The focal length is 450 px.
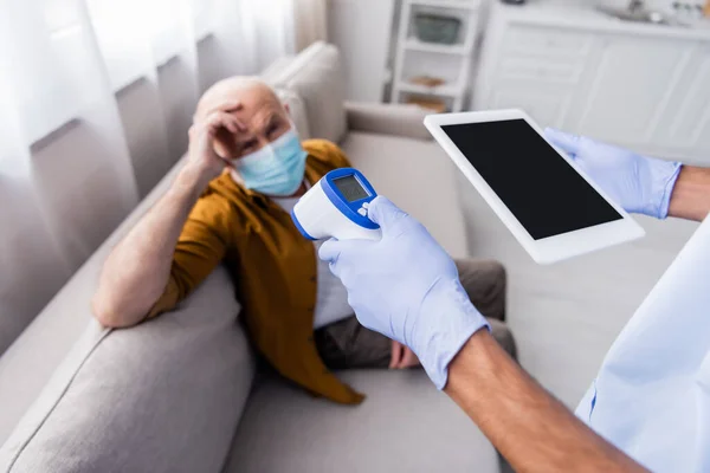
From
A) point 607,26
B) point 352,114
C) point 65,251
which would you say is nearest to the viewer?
point 65,251

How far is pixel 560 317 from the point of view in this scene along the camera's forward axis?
1.79 m

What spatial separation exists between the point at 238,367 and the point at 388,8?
265 cm

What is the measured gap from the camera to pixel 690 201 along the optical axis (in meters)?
0.83

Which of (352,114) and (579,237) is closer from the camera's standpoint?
(579,237)

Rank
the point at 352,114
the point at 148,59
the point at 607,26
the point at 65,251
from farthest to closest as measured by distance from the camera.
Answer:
the point at 607,26, the point at 352,114, the point at 148,59, the point at 65,251

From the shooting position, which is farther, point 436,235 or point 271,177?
point 436,235

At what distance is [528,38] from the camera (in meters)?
2.69

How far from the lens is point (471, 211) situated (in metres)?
2.38

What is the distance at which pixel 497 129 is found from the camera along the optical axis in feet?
2.42

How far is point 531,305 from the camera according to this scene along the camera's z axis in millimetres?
1834

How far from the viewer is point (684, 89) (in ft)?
9.15

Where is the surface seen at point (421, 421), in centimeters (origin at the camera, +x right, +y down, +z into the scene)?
(15, 42, 102)

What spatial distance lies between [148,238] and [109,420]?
31 centimetres

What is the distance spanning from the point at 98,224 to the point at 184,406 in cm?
59

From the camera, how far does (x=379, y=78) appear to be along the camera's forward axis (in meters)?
3.14

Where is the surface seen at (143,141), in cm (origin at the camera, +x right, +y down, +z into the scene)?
(-61, -28, 130)

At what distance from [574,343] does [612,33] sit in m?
2.00

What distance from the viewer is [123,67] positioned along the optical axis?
1.16 metres

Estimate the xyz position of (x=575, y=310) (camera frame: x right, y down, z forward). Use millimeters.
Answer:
(901, 302, 1830)

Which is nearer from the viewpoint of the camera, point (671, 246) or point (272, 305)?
point (272, 305)

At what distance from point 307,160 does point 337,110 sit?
2.47 ft

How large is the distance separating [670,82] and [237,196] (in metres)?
2.95
